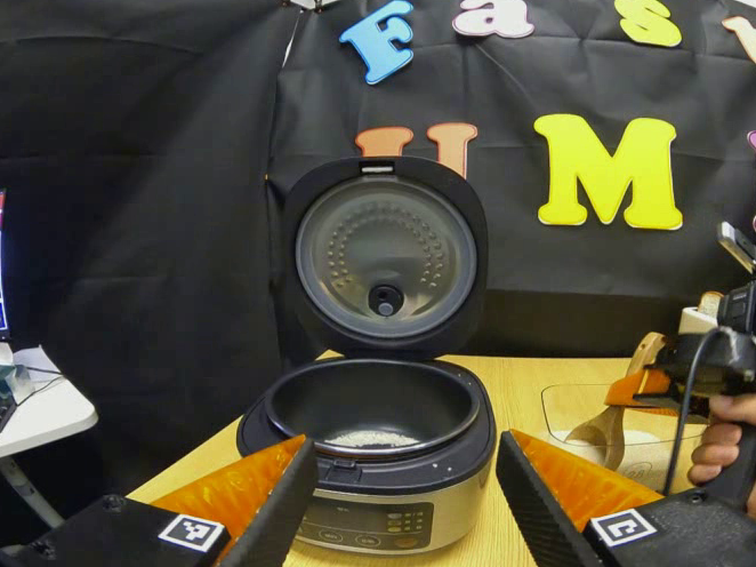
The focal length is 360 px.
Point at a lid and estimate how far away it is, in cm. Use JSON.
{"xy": [385, 215], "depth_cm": 35.0}
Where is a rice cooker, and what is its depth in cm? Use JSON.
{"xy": [380, 287], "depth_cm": 38.1}
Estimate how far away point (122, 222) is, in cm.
61.3
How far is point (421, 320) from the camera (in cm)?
38.9
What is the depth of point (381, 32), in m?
0.785
